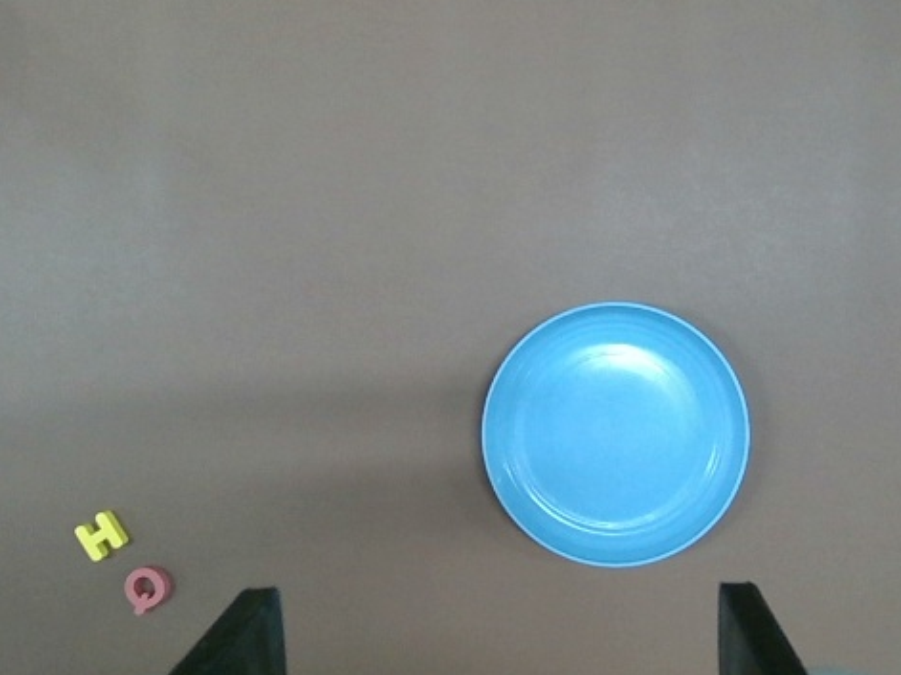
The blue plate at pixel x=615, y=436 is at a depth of 56.7 cm.
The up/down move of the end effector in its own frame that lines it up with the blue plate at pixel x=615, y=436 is 7.1 cm down.
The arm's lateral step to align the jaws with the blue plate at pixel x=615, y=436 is 6.3 cm to the right.
